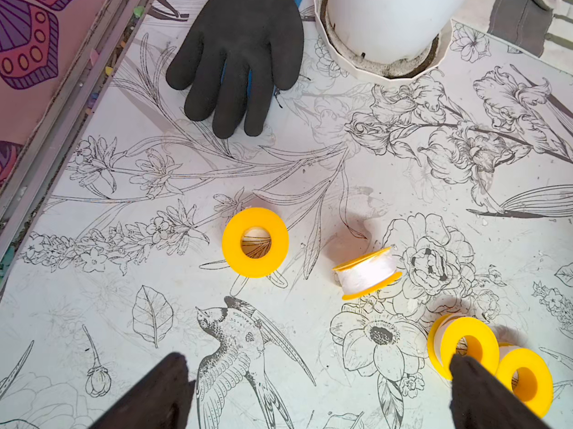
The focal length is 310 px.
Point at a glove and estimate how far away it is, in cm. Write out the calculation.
Location: (240, 52)
Edge pixels: (207, 2), (300, 62)
Apparent size = sqrt((300 - 207)**2 + (62 - 2)**2) = 111 px
Real size ~ 11.1 cm
Depth = focal length * real size / apparent size = 310 * 11.1 / 111 = 31.0 cm
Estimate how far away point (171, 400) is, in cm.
8.5
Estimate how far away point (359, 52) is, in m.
0.351
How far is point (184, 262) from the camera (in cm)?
28.7
